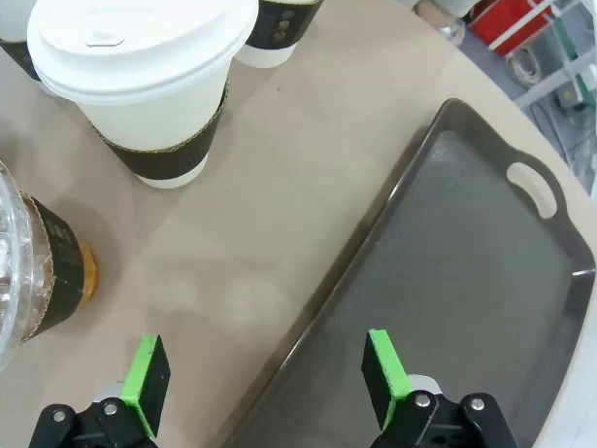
Question: What's the camera depth reading for the paper cup seen at x=149, y=69 (centimetres)? Leave out the unit.
Answer: 9.1

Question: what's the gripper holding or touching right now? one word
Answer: Nothing

Question: Need depth of the surface at x=579, y=258 from the camera. Use centimetres. Leave out the unit.
Answer: 32.8

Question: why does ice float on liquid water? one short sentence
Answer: Ice floats because it is less dense than liquid water.

Question: Distance between the surface at x=114, y=105 and the paper cup seen at x=149, y=69 please
Use centimetres. Leave out the unit.
Answer: 1.9

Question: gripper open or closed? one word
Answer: Open

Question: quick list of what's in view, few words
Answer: lidded paper cups, iced drink, dark tray, table, gripper fingers

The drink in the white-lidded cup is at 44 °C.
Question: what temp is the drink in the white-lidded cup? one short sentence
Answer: The drink in the white-lidded cup is at 44 °C.

